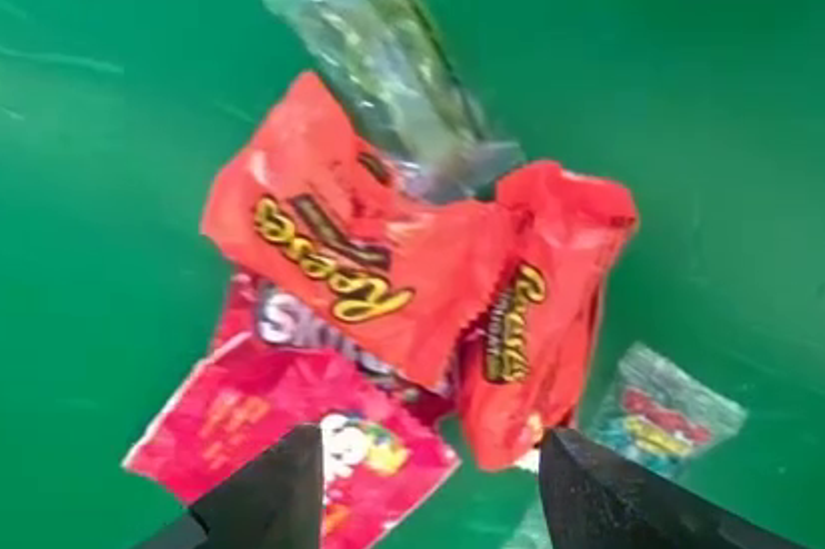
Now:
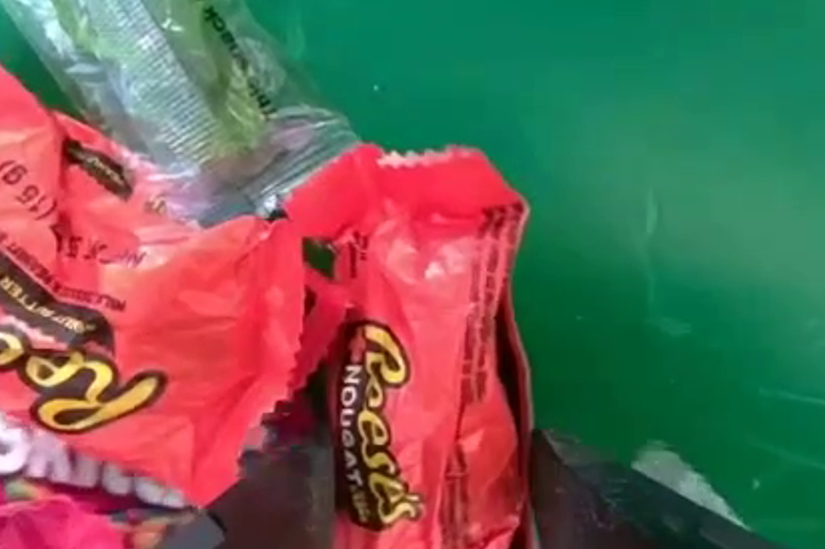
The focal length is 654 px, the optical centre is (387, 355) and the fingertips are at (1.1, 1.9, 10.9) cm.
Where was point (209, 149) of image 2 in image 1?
[442, 156]
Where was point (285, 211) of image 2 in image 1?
[493, 198]
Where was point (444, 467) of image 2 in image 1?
[550, 354]
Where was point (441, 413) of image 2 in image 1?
[562, 322]
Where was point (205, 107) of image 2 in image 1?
[444, 132]
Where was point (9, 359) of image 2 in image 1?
[323, 274]
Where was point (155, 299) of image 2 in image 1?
[414, 243]
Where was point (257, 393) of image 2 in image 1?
[463, 306]
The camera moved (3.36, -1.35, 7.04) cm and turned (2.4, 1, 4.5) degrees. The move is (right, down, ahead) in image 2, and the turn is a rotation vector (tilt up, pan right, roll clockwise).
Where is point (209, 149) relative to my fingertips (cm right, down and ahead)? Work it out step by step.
In image 1: (442, 156)
Lens distortion: small
Without the rotation = (442, 156) rotated by (-2.4, -1, -4.5) degrees = (415, 183)
Parallax in x = 415 - 209 = 206 px
Pixels from centre = 415 - 387 = 28 px
Depth = (focal length * move right - pixels from centre * move ahead) / parallax = (654 * 3.36 - 28 * 7.04) / 206 = (2197.44 - 197.12) / 206 = 2000.32 / 206 = 9.7 cm
Right of the camera = (x - centre x) * depth / focal length = (209 - 387) * 9.7 / 654 = -2.6 cm
Down from the camera = (y - centre y) * depth / focal length = (149 - 355) * 9.7 / 654 = -3.1 cm
Offset = (right, down, depth) - fingertips = (-2.6, -3.1, 9.7) - (1.1, 1.9, 10.9) = (-3.7, -5.0, -1.2) cm
If I closed now, would that point be between the fingertips? no
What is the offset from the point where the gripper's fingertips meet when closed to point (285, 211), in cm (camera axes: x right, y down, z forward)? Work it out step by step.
In image 1: (493, 198)
Lens distortion: small
Without the rotation = (493, 198) rotated by (-2.4, -1, -4.5) degrees = (469, 220)
Parallax in x = 469 - 285 = 184 px
Pixels from centre = 469 - 387 = 82 px
Depth = (focal length * move right - pixels from centre * move ahead) / parallax = (654 * 3.36 - 82 * 7.04) / 184 = (2197.44 - 577.28) / 184 = 1620.16 / 184 = 8.8 cm
Right of the camera = (x - centre x) * depth / focal length = (285 - 387) * 8.8 / 654 = -1.4 cm
Down from the camera = (y - centre y) * depth / focal length = (211 - 355) * 8.8 / 654 = -1.9 cm
Offset = (right, down, depth) - fingertips = (-1.4, -1.9, 8.8) - (1.1, 1.9, 10.9) = (-2.5, -3.8, -2.1) cm
If I closed now, would that point be between the fingertips? no
